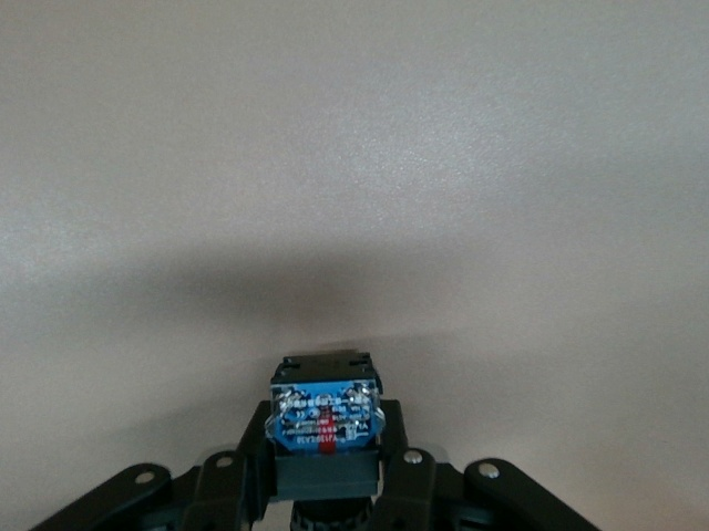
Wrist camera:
1. the depth at the spot at pixel (442, 37)? Round it.
16 cm, roughly.
2. Please tell me the depth of the spot at pixel (238, 195) as seen from the camera. Round it.
16 cm or so.
3. The spot at pixel (114, 440) — depth? Round it.
Its depth is about 17 cm.
4. Is the separation between the spot at pixel (490, 503) and the camera under 20 cm?
Yes
5. Tell me how far into the scene the spot at pixel (599, 92) sits, measured from the camera. Round it.
It's 16 cm away.
6. Based on this photo, what's the distance between the spot at pixel (238, 195) and the spot at pixel (599, 92)? Round it.
Estimated: 14 cm.
